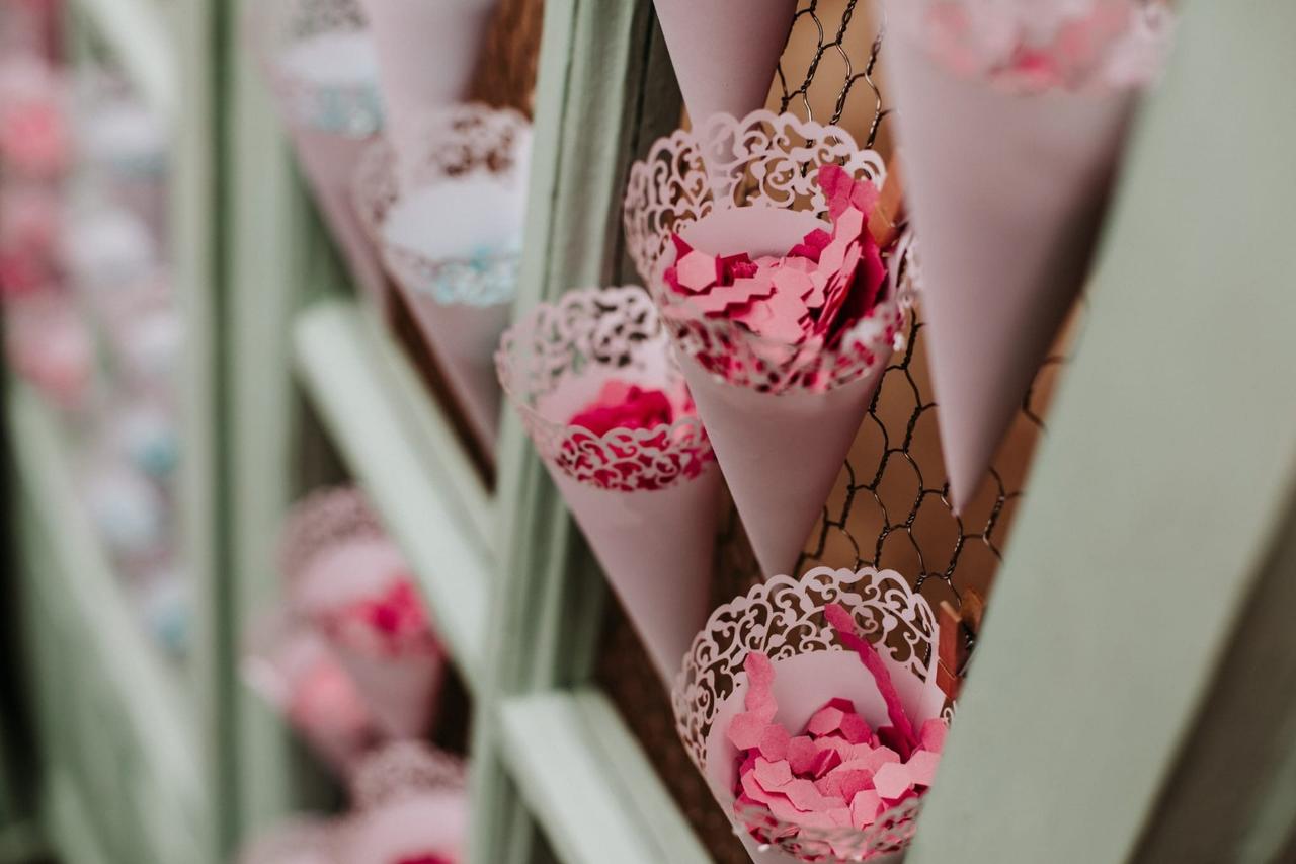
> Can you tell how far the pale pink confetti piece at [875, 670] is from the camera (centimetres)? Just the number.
61.8
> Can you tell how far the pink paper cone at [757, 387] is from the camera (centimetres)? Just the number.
59.2
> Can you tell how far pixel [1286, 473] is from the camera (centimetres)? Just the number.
45.2
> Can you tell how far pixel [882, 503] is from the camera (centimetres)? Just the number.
64.2
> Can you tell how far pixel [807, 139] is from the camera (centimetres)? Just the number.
61.1
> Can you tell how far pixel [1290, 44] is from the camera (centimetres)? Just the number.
44.3
